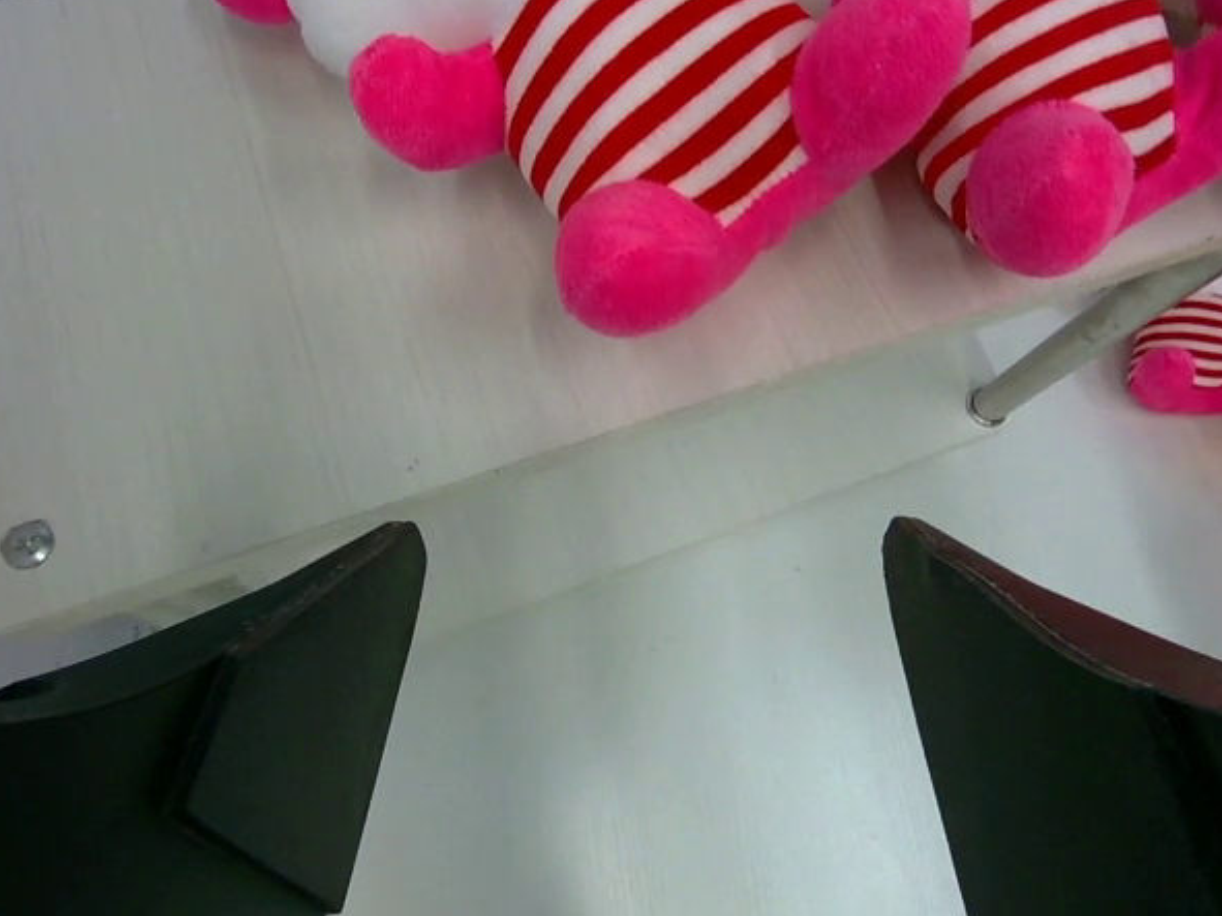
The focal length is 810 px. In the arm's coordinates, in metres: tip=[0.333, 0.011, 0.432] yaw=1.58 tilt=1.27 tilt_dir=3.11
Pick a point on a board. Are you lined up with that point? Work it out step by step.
Board: pixel (201, 313)
Spot straight below the gripper: (589, 711)
Offset right in the image ≈ -0.120 m
Offset up in the image ≈ 0.079 m
Image right, in the arm's axes = (cos(yaw), sin(yaw)) = (cos(1.58), sin(1.58)) = (-0.009, 1.000)
Image up, in the arm's axes = (-sin(yaw), cos(yaw)) = (-1.000, -0.009)
Move = offset right × image right + offset up × image up = -0.120 × (-0.009, 1.000) + 0.079 × (-1.000, -0.009) = (-0.078, -0.121) m
Goal = tip + move = (0.333, 0.011) + (-0.078, -0.121) = (0.255, -0.110) m
Length of the move = √((-0.078)² + (-0.121)²) = 0.144 m
Lined up (within 0.02 m)? 0.144 ≥ 0.02, so no
